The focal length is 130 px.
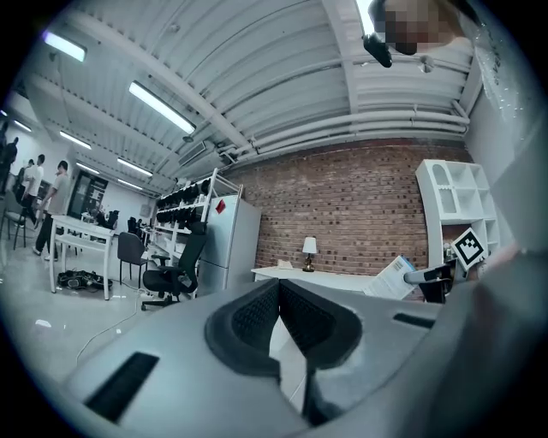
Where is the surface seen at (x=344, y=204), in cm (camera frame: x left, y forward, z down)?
(-82.9, 143.5, -14.0)

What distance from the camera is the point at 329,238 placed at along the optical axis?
142.7 cm

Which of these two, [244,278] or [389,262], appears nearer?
[389,262]

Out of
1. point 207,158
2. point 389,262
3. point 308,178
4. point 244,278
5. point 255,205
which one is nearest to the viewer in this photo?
point 389,262

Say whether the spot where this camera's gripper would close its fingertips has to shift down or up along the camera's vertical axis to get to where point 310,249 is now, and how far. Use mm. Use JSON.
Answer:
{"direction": "down", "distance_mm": 300}

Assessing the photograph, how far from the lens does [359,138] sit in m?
1.484

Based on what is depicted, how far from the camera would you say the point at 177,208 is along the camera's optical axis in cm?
209.6

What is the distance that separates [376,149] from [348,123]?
0.530 m

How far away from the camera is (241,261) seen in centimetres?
149.2

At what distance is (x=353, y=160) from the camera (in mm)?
1503

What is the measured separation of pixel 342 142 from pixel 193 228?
7.850ft

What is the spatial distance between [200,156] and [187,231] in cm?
165.9

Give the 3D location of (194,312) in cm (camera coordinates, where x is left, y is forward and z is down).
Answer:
(4.3, 5.2, 5.1)

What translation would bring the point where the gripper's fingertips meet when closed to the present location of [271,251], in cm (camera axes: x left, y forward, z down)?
(6.9, 162.5, 42.3)

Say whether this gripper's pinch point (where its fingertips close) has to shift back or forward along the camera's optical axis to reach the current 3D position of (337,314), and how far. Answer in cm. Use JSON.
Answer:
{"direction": "back", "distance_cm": 5.6}

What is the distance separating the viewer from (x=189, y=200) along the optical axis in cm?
202.0

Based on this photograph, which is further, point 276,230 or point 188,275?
point 276,230

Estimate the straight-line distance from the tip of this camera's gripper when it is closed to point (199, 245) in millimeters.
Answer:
1472

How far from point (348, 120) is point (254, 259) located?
2187 mm

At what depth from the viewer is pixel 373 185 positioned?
4.309 feet

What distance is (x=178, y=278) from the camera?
102.9 centimetres

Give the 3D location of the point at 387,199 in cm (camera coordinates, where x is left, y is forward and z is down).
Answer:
(-128.4, 120.2, -19.3)

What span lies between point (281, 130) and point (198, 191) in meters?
1.740

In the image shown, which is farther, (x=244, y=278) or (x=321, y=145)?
(x=321, y=145)

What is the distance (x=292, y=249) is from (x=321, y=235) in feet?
1.322

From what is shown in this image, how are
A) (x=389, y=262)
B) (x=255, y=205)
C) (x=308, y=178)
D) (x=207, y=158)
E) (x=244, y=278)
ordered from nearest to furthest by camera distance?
1. (x=389, y=262)
2. (x=244, y=278)
3. (x=308, y=178)
4. (x=255, y=205)
5. (x=207, y=158)

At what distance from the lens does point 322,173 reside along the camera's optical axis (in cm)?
167.5
